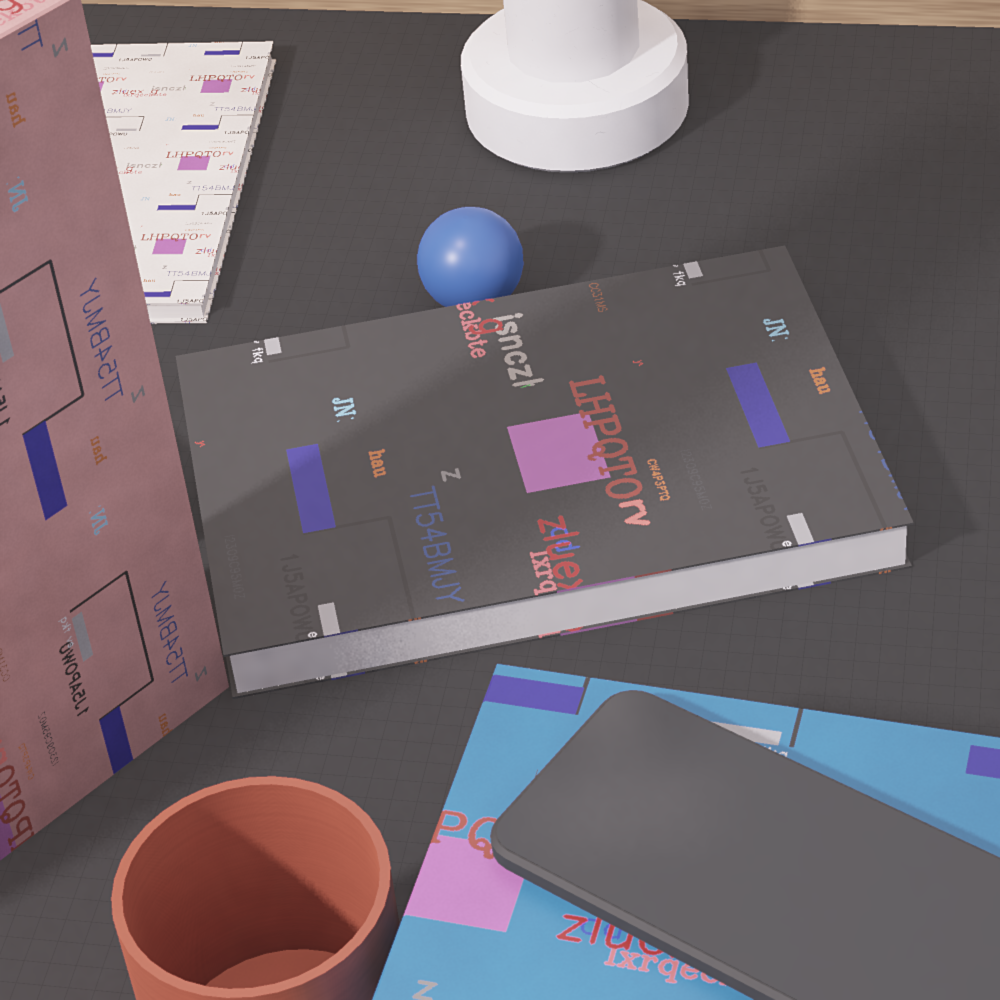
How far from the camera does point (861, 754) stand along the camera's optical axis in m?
0.749

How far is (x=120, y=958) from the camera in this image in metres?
0.826

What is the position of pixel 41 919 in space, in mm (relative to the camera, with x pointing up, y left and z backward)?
(-136, 149, -840)

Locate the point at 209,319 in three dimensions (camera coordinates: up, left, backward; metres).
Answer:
(0.074, 0.120, -1.064)

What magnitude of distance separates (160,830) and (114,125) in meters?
0.483

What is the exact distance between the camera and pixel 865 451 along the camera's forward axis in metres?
0.941

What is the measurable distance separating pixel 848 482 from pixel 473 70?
11.68 inches

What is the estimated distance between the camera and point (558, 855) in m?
0.719

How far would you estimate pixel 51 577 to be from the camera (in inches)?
32.11

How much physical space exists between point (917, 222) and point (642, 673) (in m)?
0.278

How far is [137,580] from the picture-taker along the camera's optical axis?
2.779 ft

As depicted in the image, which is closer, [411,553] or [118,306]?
[118,306]

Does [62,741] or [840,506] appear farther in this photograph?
[840,506]

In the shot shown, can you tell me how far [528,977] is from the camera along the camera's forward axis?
2.295ft

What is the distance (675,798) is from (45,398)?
0.224 metres

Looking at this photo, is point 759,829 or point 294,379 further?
point 294,379

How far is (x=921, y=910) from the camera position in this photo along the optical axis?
0.696m
